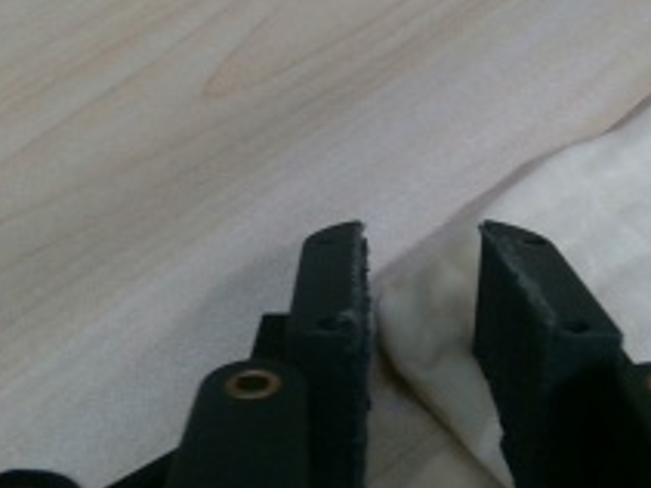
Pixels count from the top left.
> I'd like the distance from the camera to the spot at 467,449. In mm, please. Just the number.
106
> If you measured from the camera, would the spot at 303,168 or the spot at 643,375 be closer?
spot at 643,375
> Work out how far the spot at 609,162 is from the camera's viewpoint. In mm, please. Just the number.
124
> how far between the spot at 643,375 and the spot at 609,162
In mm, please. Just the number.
65
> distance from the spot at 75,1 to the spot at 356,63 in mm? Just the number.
61
